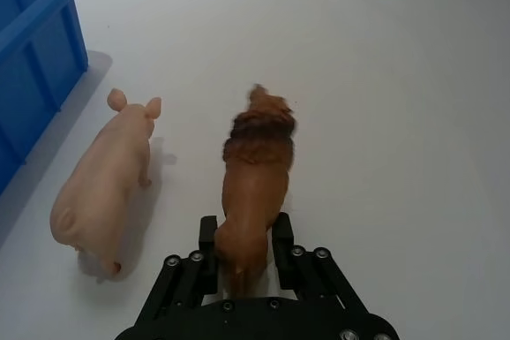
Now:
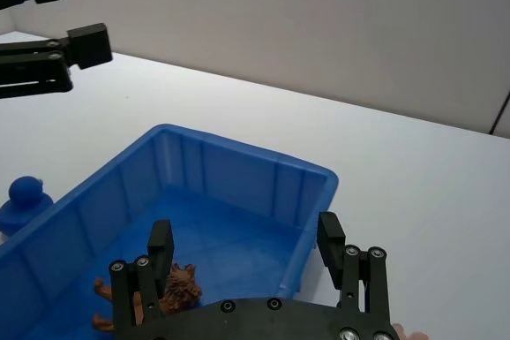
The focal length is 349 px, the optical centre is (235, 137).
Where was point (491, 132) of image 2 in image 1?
out of view
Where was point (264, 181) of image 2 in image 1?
[4, 0]
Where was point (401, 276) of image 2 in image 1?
[179, 82]
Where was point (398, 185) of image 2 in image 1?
[191, 9]
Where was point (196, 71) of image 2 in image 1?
out of view
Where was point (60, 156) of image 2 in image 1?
out of view
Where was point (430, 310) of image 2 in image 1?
[202, 103]
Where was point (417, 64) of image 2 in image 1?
out of view
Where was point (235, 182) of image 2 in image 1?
out of view
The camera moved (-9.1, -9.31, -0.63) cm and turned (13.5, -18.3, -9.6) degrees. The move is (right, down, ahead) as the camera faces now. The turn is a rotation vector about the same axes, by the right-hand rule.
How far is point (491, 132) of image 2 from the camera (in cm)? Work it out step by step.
Same point in image 1: out of view, so can't triangulate
Depth by eye ≈ 46.3 cm
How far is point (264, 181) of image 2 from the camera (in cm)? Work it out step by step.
Same point in image 1: (4, 0)
Lens distortion: small
With the camera's turn undone = (4, 0) rotated by (-13.5, 18.3, 9.6) degrees = (163, 78)
Shift in y = 78 − 181 = -103 px
Pixels from centre = 78 − 137 = -59 px
Depth = (focal length × move down − pixels from centre × move ahead) / shift = (349 × (-9.31) − (-59) × (-0.63)) / (-103) = (-3249.19 − 37.17) / (-103) = -3286.36 / (-103) = 31.9 cm
